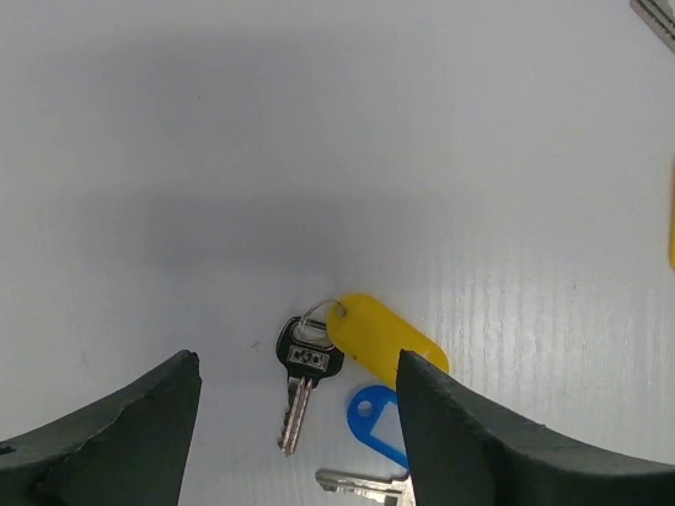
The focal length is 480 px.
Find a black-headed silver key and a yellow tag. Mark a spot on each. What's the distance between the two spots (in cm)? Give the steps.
Black-headed silver key: pixel (311, 360), depth ≈ 17.6 cm
Yellow tag: pixel (365, 331), depth ≈ 16.9 cm
Difference across the image ≈ 2.2 cm
Depth difference = 17.6 - 16.9 = 0.7 cm
Straight-line distance = √(difference across the image² + depth difference²) = √(2.2² + 0.7²) = 2.3 cm
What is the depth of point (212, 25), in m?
0.166
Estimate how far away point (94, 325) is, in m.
0.183
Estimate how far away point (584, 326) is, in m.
0.167
